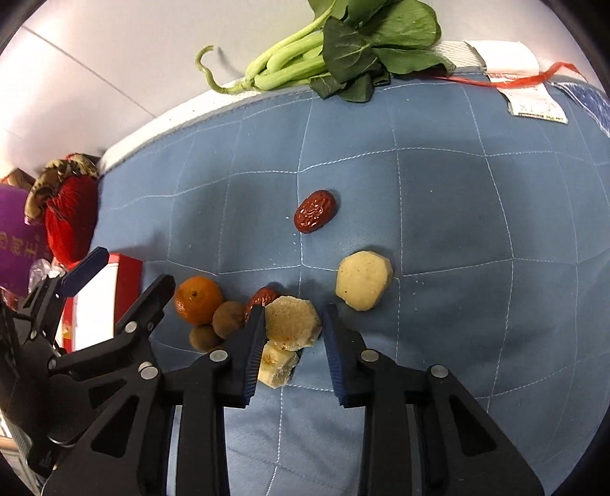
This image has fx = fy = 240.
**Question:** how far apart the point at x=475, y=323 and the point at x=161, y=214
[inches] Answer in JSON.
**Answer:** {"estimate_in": 10.2}

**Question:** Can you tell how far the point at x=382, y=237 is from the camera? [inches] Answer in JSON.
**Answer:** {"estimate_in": 4.7}

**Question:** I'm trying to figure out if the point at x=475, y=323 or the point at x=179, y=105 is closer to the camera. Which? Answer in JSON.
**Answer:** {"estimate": "point at x=475, y=323"}

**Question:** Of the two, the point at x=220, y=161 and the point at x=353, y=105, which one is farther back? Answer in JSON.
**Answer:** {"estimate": "point at x=220, y=161"}

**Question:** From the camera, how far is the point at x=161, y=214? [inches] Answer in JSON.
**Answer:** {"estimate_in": 8.0}

